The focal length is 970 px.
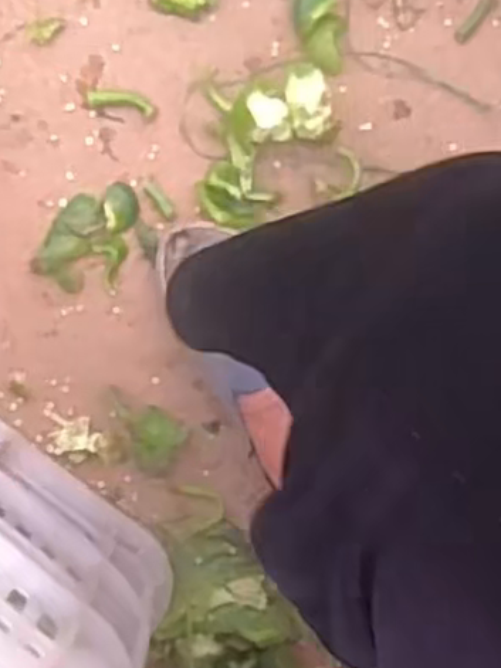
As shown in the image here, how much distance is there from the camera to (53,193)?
61.2 centimetres

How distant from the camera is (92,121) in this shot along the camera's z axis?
0.618 meters

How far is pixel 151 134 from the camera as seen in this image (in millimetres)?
626

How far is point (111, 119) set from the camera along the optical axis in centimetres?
62.1

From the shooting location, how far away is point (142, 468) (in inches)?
24.91

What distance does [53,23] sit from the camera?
615mm

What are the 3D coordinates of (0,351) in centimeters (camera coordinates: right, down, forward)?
(-15.4, 1.0, 60.6)

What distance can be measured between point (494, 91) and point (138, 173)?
24.6 cm

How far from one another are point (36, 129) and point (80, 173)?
3.8 centimetres

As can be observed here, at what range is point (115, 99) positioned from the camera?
0.619 meters

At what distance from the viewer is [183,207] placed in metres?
0.625

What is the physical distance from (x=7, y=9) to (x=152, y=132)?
116mm

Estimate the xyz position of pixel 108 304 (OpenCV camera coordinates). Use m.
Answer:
(-0.090, -0.019, 0.623)

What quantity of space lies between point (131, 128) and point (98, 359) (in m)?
0.150

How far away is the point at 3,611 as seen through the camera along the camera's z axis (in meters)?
0.379

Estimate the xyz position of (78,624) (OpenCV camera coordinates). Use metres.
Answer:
(-0.072, 0.122, 0.414)

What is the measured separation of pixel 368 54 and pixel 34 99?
0.219 metres
